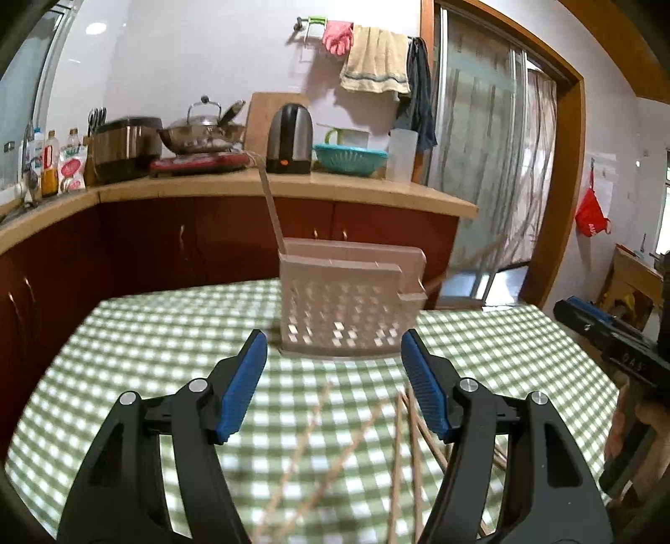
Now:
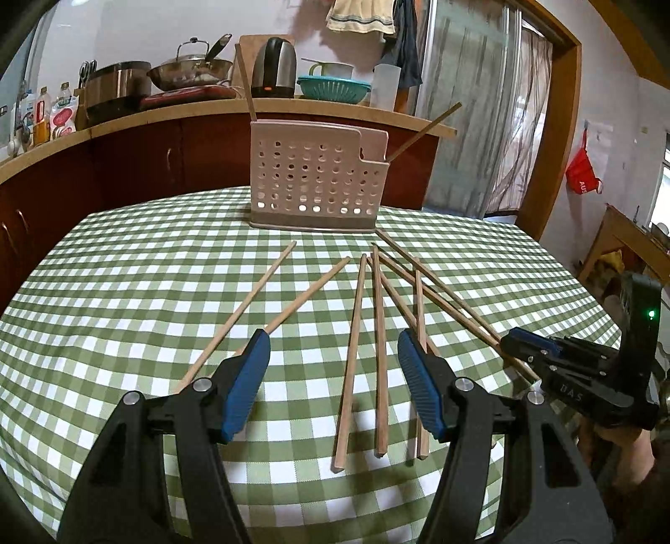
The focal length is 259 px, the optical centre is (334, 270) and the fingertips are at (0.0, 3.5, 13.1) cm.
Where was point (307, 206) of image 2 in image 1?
[341, 341]
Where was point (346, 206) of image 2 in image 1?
[381, 338]
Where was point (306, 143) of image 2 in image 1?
[342, 282]
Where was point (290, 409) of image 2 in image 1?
out of view
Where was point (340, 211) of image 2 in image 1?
[375, 343]
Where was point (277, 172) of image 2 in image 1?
[311, 309]
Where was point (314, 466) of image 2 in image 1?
out of view
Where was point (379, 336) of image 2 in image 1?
[416, 485]
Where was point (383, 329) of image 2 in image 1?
[420, 477]
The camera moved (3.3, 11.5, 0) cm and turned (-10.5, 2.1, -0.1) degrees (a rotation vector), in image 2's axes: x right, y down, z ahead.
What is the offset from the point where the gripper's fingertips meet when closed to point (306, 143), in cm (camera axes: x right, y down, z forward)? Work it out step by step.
Match in image 1: (342, 282)
Lens distortion: too large to triangulate
Depth ≈ 28.4 cm
Right of the camera ≈ -3.4 cm
Down from the camera ≈ -15.2 cm
Offset = (right, down, depth) - fingertips = (-3.4, -15.2, 28.4) - (0.0, 3.5, 13.1) = (-3.4, -18.7, 15.3) cm
Between the fingers? no
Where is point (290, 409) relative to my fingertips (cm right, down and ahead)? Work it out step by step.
Match in image 1: out of view, so can't triangulate
Depth ≈ 15.0 cm
Right of the camera ≈ -2.9 cm
Down from the camera ≈ 9.1 cm
Offset = (right, down, depth) - fingertips = (-2.9, 9.1, 15.0) - (0.0, 3.5, 13.1) = (-2.9, 5.6, 1.9) cm
Between the fingers? no
